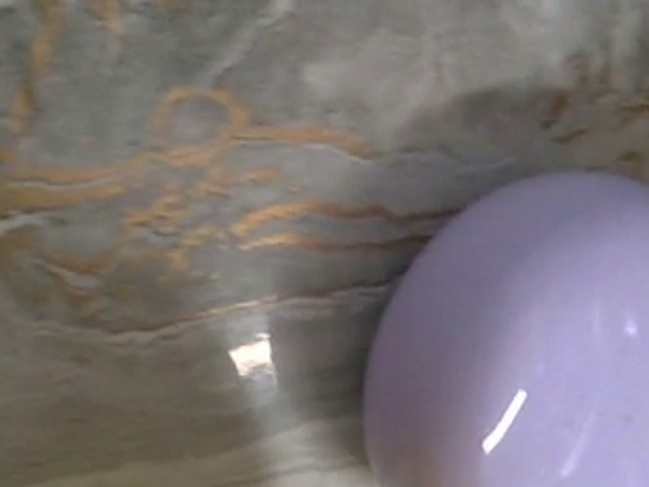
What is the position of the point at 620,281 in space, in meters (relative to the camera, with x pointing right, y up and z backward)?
(0.031, -0.004, -0.091)

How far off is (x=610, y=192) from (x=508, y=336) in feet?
0.07

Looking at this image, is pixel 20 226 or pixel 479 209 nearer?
pixel 20 226

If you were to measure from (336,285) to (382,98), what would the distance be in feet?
0.07

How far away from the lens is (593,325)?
90mm

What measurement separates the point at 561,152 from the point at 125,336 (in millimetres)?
61

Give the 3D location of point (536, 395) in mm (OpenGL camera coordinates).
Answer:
(22, -16, -88)

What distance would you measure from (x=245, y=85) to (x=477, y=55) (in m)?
0.03

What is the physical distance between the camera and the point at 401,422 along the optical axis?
0.296 ft

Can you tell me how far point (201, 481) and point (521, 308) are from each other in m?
0.04

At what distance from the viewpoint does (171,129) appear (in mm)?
80

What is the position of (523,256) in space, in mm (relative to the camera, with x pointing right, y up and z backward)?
(21, -1, -89)

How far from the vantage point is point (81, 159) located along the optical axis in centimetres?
7.6

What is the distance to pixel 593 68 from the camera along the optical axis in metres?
0.11

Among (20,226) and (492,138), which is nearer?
(20,226)

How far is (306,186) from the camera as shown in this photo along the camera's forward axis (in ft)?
0.29

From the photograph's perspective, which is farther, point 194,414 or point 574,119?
point 574,119

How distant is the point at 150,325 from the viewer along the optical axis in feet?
0.27

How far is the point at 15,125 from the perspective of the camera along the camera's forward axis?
0.07 meters

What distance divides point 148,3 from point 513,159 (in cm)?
5.1

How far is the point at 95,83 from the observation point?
0.07 m
